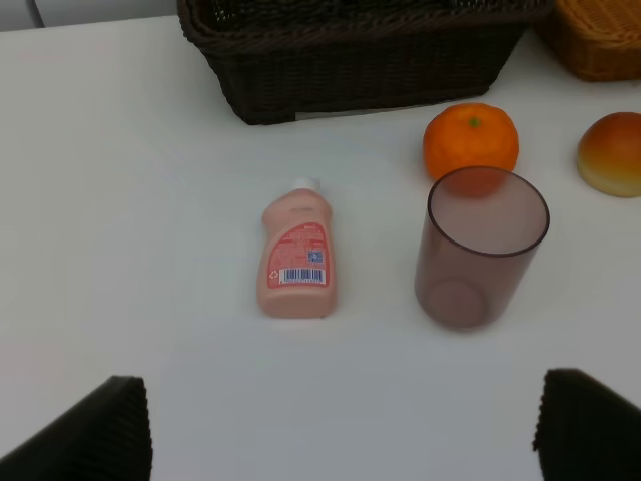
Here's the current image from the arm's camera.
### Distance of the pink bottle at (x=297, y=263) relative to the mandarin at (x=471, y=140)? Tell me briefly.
Straight line: 6.5 in.

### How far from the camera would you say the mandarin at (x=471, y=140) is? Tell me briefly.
About 18.0 in from the camera.

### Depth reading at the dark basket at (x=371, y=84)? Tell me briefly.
20.3 in, roughly.

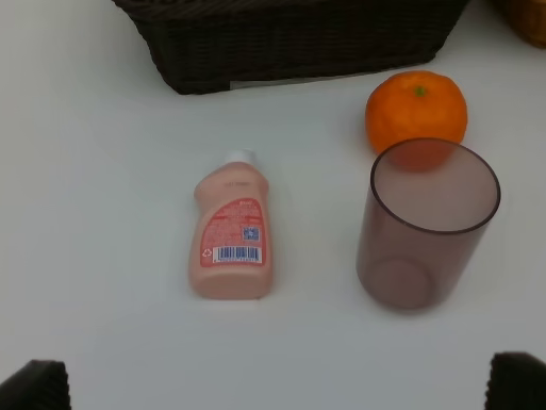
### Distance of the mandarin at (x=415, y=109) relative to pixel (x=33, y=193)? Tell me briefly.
Straight line: 11.0 in.

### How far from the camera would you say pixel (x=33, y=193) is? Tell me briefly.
About 18.2 in from the camera.

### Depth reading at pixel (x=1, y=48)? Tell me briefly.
22.0 in, roughly.

